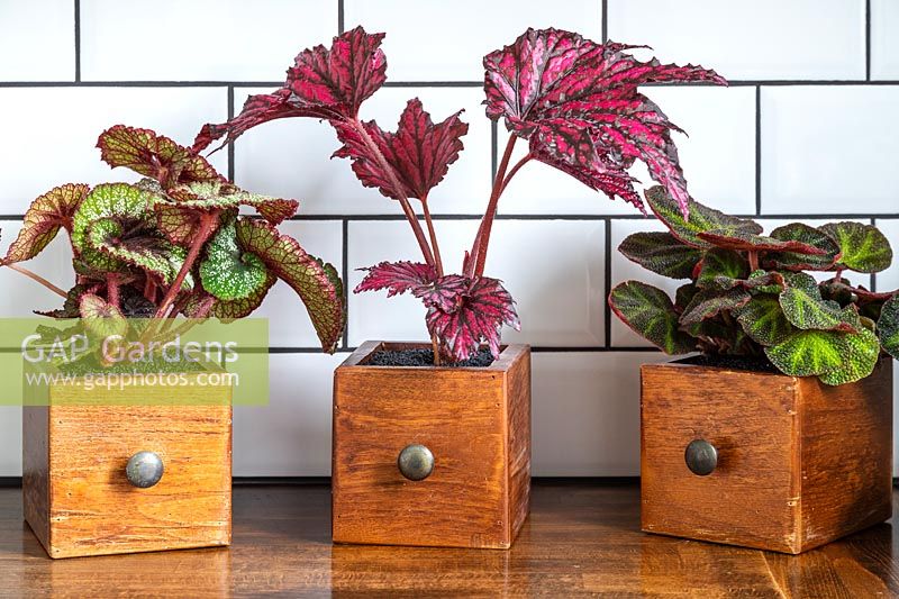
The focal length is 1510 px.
[INFO] the wooden drawer box @ 764,456 physical width: 4.7 inches
[INFO] max-extent winner the pink begonia leaf @ 588,108 vs the white subway tile @ 514,259: the white subway tile
